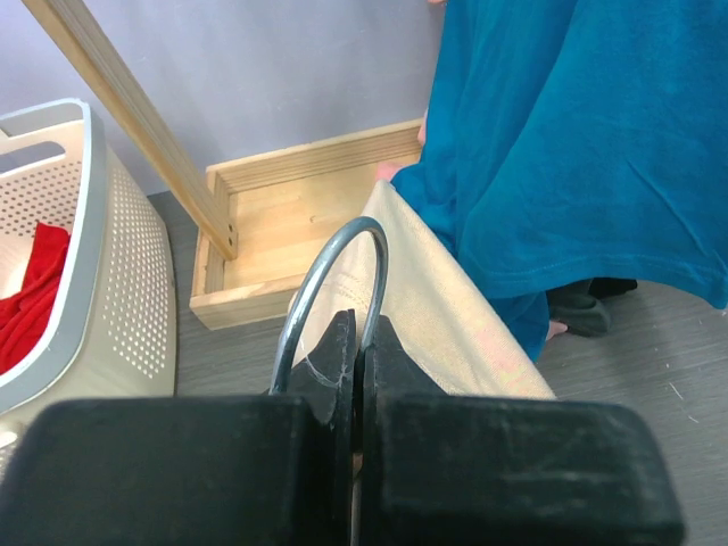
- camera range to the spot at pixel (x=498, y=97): 30cm
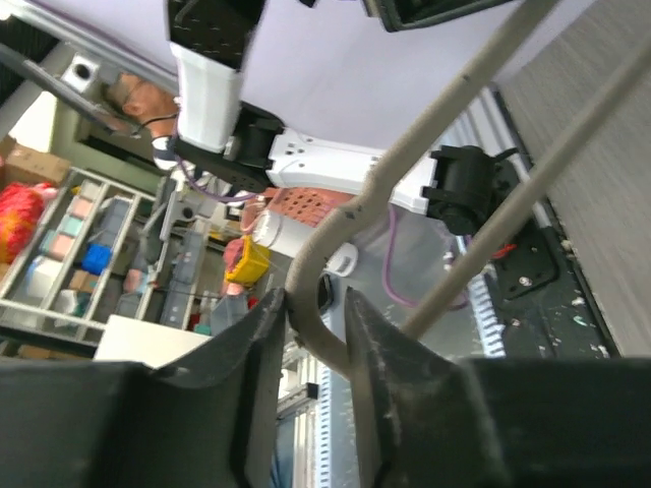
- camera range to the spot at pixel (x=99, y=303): 352cm
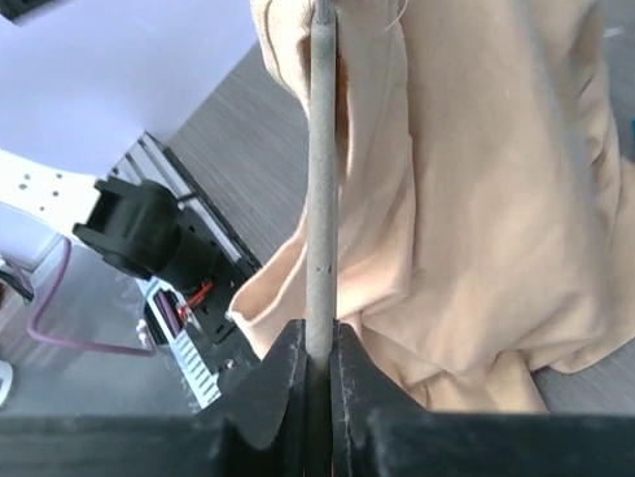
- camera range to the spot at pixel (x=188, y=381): 53cm
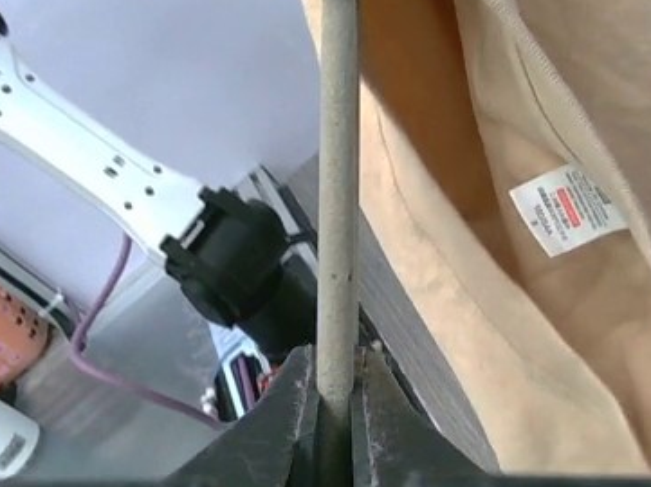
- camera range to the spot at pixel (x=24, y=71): 51cm
